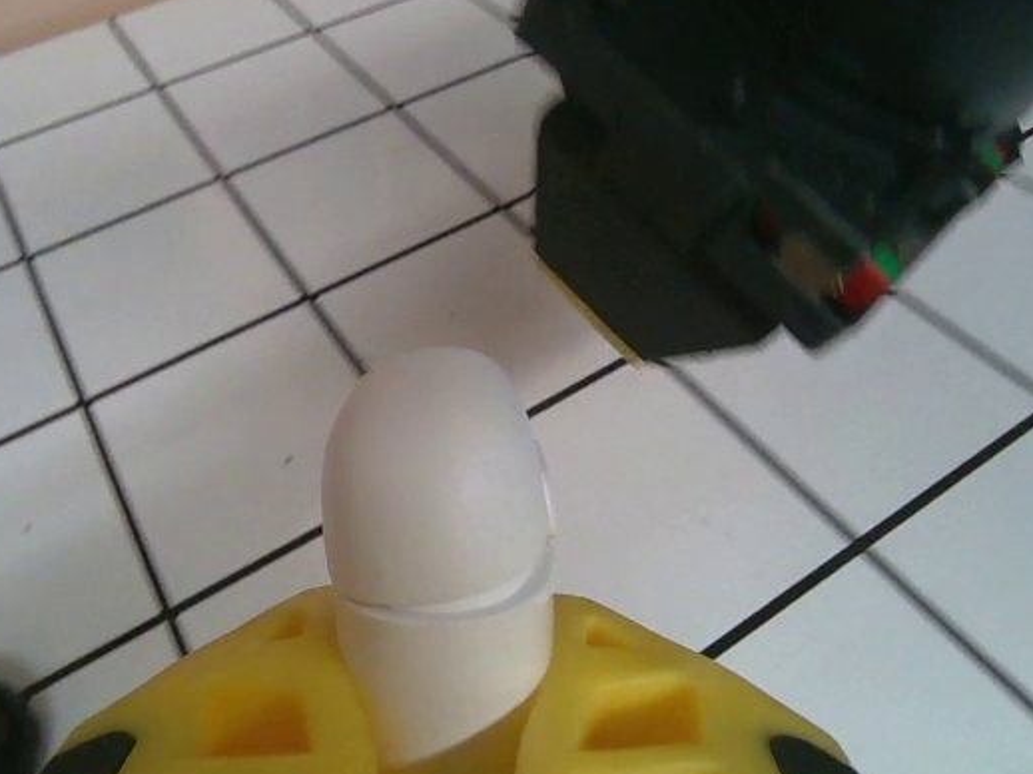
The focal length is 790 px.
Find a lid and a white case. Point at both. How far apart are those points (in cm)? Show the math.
Lid: pixel (435, 447), depth ≈ 6.5 cm
White case: pixel (435, 547), depth ≈ 6.4 cm
Offset across the image ≈ 0.8 cm
Depth offset = 6.5 - 6.4 = 0.1 cm
Straight-line distance = sqrt(offset across the image^2 + depth offset^2) = sqrt(0.8^2 + 0.1^2) = 0.8 cm
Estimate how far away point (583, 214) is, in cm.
15.2
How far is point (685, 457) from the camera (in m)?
0.28
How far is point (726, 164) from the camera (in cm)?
10.2
